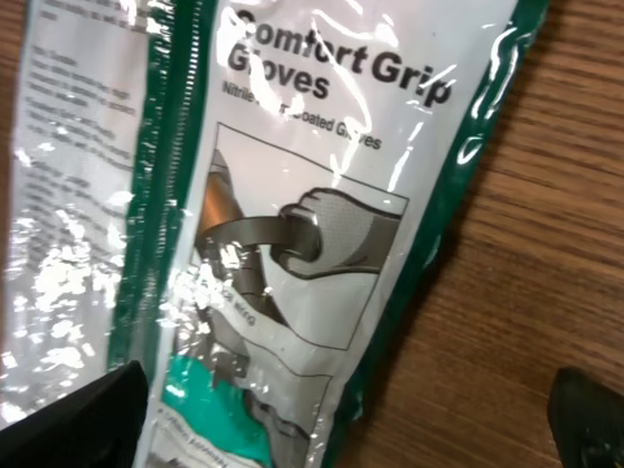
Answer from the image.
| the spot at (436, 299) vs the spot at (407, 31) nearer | The spot at (407, 31). |
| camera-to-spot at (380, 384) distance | 0.112 meters. |
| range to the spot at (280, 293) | 0.100 meters. |
